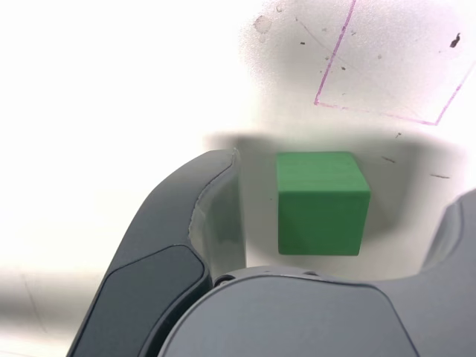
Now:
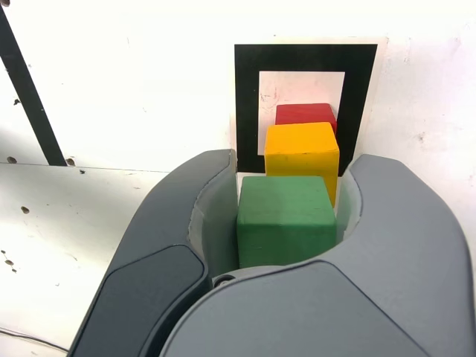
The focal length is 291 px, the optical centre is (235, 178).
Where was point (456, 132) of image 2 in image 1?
out of view
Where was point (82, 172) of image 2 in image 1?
out of view
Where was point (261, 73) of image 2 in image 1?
hidden
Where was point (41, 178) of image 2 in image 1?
out of view
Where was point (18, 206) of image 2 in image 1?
out of view
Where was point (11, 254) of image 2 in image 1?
out of view
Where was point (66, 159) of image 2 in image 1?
out of view
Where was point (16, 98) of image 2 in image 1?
out of view
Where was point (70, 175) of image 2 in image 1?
out of view
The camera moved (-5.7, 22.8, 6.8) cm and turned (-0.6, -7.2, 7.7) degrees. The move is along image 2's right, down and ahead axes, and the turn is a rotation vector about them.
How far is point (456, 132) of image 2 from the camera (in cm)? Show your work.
In image 1: out of view, so can't triangulate
Estimated depth: about 21.9 cm
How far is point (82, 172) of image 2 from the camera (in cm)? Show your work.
In image 1: out of view, so can't triangulate
Estimated depth: about 28.6 cm
